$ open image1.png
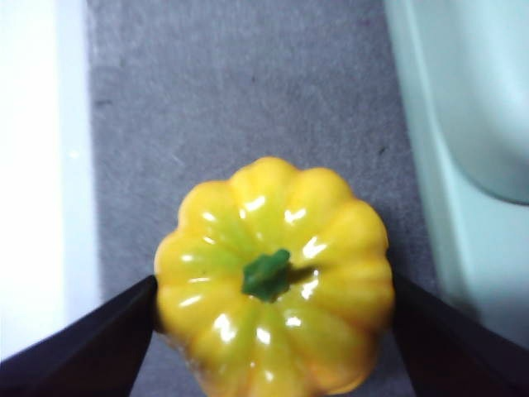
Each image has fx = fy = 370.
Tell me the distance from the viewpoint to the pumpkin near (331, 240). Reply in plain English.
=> The depth is 11.1 cm.
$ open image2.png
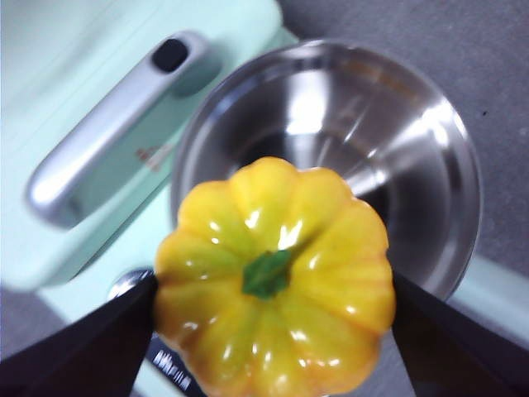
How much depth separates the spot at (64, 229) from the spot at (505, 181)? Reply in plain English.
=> Looks like 10.4 cm.
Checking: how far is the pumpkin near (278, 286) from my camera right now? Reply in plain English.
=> 10.8 cm or so.
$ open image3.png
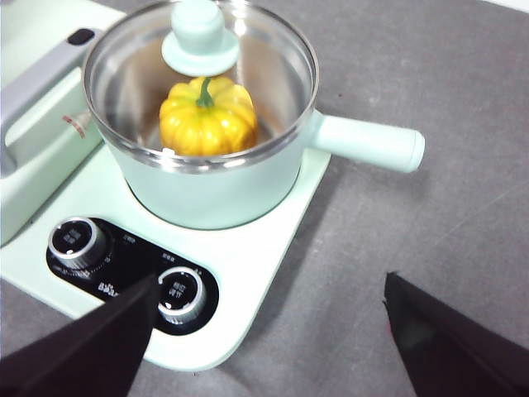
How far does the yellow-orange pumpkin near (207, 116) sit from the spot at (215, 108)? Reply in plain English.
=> roughly 1.0 cm
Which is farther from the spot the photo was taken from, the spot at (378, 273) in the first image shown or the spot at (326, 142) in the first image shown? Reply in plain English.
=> The more distant is the spot at (326, 142) in the first image shown.
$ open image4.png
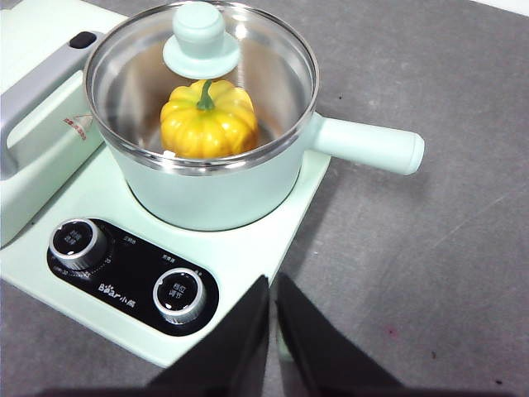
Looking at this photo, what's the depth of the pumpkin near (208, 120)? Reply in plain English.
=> Roughly 28.6 cm from the viewpoint.
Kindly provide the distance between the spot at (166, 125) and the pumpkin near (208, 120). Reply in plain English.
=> My estimate is 3.4 cm.
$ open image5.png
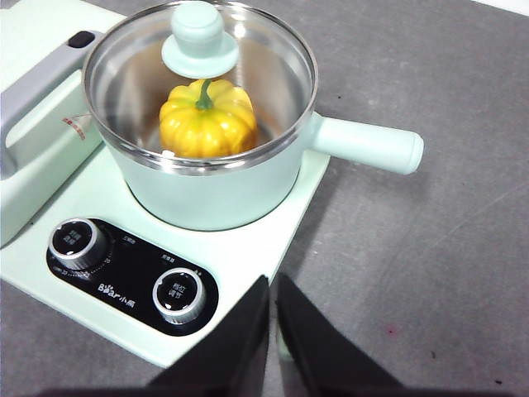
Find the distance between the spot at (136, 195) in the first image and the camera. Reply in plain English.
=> 18.4 cm from the camera.
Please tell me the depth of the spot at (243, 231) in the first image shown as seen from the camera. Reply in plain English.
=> Looks like 11.3 cm.
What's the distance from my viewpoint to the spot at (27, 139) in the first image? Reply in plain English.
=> It's roughly 19.5 cm from the lens.
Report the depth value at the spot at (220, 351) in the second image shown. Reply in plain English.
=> Depth: 10.3 cm.
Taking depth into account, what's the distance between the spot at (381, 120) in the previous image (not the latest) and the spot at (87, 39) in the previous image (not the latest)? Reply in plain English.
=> About 31.3 cm, straight-line.
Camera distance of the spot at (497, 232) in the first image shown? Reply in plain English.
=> 11.3 cm.
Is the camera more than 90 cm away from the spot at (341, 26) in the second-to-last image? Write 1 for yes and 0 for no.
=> 0
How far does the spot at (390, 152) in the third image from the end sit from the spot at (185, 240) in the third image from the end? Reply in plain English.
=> Just about 16.7 cm.
